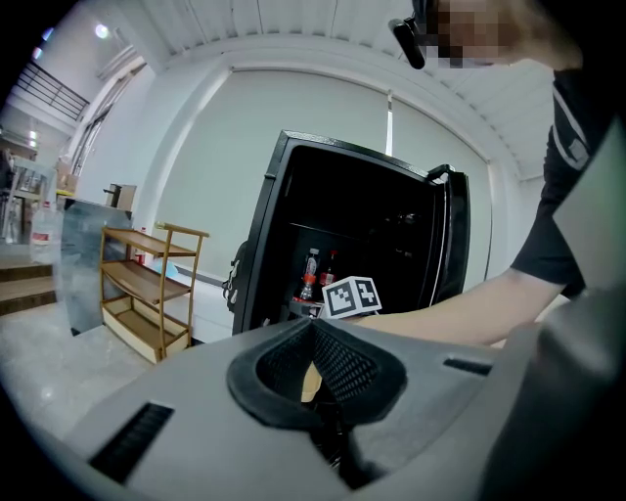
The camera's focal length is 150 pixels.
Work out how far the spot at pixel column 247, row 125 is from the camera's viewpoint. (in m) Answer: Looks like 0.933 m.
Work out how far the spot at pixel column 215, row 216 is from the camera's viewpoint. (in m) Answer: Looks like 0.919 m.
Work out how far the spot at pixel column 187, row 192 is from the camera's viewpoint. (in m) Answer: Looks like 0.897 m.
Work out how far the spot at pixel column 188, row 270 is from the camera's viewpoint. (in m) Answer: Looks like 0.981 m.
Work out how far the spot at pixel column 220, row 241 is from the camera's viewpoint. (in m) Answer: Looks like 0.923 m.
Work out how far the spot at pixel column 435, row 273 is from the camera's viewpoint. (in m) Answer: Looks like 0.235 m.
